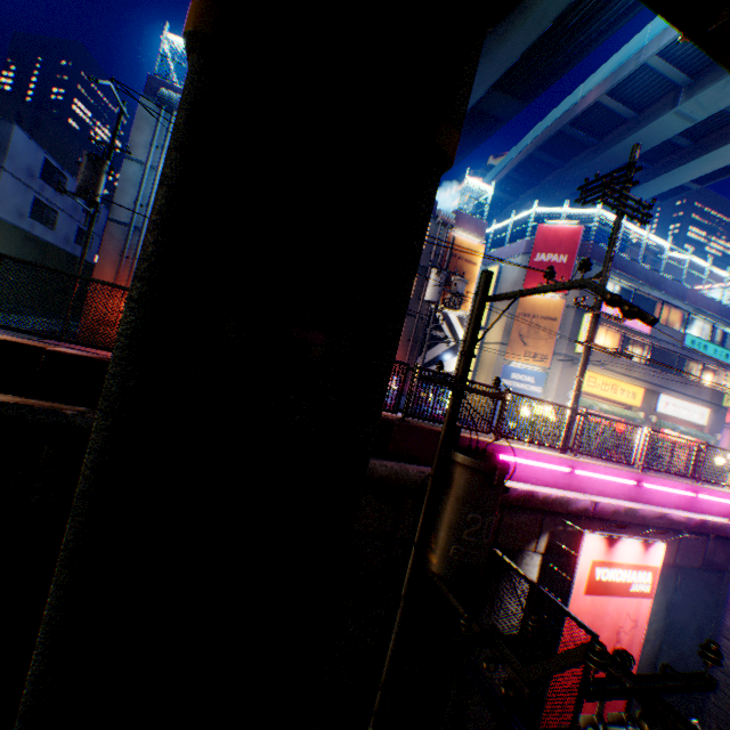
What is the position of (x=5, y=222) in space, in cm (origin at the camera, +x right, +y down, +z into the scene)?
(-2439, -962, 2473)

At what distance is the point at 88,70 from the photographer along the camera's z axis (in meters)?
67.8

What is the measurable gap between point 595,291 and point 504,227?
151ft

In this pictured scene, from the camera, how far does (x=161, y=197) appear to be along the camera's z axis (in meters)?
3.72

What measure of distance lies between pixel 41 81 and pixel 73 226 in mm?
58478

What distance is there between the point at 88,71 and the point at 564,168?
282ft

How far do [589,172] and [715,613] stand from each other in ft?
108

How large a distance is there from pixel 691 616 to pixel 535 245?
65.0ft

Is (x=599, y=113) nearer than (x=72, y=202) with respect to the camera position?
Yes

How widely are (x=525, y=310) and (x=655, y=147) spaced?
19.7 metres

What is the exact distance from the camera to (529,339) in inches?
902

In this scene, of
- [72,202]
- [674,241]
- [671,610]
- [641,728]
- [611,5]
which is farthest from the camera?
[674,241]

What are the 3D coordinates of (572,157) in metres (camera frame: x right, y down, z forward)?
(18.40, -18.40, 32.44)

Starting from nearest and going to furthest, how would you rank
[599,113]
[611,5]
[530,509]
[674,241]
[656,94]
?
1. [530,509]
2. [611,5]
3. [656,94]
4. [599,113]
5. [674,241]

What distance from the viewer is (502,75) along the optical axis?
27375mm

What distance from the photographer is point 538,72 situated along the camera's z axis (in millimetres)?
26672

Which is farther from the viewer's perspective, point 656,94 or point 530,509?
point 656,94

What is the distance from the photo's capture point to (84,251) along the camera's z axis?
47.9ft

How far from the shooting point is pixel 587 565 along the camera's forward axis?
26.5 ft

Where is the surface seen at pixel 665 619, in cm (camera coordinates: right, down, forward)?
(829, 703, 1006)

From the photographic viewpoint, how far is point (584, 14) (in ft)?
72.5

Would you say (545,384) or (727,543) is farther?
(545,384)

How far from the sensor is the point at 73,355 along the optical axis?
5.73m
